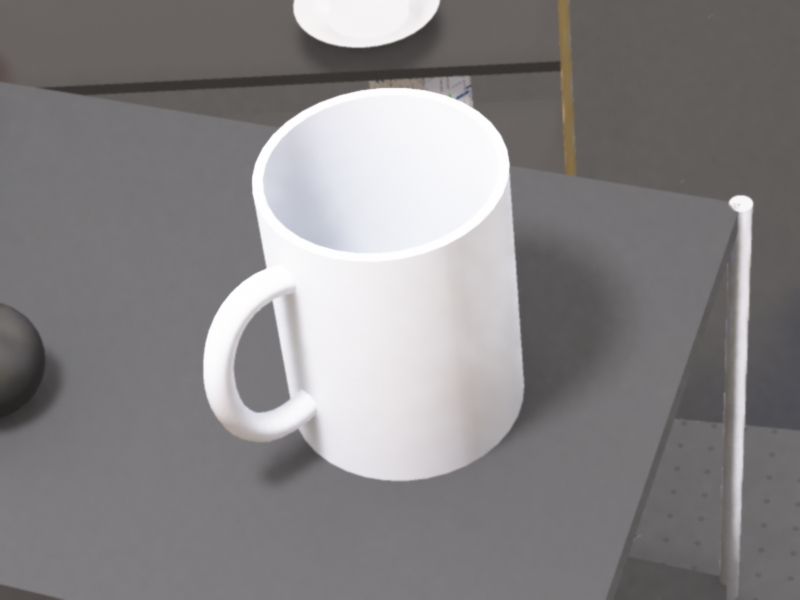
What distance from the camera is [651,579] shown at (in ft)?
3.335

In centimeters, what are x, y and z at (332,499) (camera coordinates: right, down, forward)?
(-2.3, 6.9, 75.9)

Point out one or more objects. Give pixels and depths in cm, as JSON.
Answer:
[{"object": "mug", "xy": [385, 323], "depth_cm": 70.6}]

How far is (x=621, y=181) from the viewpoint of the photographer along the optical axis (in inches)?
102.93

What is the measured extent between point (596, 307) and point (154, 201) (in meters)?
0.188

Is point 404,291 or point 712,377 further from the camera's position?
point 712,377

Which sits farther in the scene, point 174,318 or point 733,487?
point 733,487

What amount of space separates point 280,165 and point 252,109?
2046 mm

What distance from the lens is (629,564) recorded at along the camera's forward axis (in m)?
1.024

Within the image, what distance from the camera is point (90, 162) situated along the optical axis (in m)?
0.897

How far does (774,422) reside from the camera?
232.7 cm

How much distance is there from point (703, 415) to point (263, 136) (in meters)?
1.505

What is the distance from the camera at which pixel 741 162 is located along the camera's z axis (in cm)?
262.0

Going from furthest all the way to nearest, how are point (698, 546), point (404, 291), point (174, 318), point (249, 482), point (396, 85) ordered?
point (396, 85), point (698, 546), point (174, 318), point (249, 482), point (404, 291)

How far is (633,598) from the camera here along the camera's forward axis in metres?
1.010

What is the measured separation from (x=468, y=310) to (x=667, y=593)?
0.339 meters

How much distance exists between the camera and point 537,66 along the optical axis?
2.140 metres

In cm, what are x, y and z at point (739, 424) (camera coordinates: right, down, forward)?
(14.5, 5.3, 93.1)
